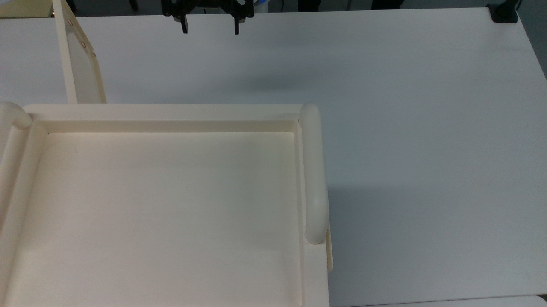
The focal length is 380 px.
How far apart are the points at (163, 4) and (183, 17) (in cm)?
4.2
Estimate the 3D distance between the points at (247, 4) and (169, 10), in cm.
12.7
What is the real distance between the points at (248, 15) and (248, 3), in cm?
2.9
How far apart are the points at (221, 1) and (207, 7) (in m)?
0.033
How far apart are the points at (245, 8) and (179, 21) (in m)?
0.118
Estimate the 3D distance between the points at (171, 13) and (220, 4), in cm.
8.7
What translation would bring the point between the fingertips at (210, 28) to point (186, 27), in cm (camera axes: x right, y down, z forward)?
-4.0, 0.3, -1.8
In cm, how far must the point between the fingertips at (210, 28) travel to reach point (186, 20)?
4.5
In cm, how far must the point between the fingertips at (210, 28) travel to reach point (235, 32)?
4.6
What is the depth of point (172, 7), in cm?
62.6
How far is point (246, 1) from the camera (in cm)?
60.8
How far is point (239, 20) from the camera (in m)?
0.654
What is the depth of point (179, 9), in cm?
62.1
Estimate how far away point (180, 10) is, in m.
0.619
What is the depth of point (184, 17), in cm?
64.8
